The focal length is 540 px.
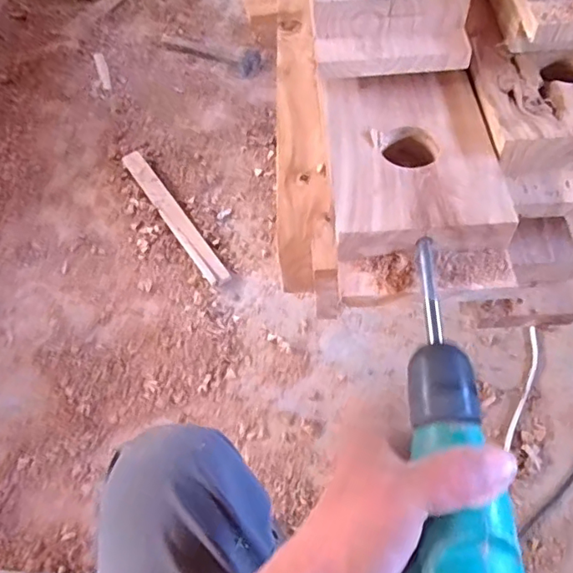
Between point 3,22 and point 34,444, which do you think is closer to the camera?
point 34,444

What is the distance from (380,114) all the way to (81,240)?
96.0cm

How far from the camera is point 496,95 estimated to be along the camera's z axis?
0.407m

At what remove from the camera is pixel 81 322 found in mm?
1101

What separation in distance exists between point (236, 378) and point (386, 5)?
723 millimetres

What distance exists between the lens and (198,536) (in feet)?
1.373

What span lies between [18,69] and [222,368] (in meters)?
1.168

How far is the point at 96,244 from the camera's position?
1.216 meters

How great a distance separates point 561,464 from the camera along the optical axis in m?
0.887

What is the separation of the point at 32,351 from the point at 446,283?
937 millimetres

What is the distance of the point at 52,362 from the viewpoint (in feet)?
3.448

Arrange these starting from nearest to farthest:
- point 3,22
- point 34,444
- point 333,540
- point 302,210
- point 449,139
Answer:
point 333,540 → point 449,139 → point 302,210 → point 34,444 → point 3,22

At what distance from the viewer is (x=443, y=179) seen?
0.384 m

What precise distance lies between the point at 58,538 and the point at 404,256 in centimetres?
78.7

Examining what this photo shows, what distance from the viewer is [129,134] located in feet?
4.707

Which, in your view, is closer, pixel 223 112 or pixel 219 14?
pixel 223 112

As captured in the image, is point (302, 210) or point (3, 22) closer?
point (302, 210)

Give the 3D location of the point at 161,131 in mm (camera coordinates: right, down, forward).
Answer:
(-324, -402, 1414)

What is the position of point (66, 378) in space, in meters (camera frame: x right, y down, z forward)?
(-0.414, 0.174, 1.025)

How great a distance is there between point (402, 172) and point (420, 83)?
0.344ft

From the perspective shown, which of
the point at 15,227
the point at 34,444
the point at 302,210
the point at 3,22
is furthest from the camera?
the point at 3,22

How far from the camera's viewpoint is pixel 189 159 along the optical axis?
1343 mm

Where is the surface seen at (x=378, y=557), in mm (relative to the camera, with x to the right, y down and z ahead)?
(46, 134, 269)
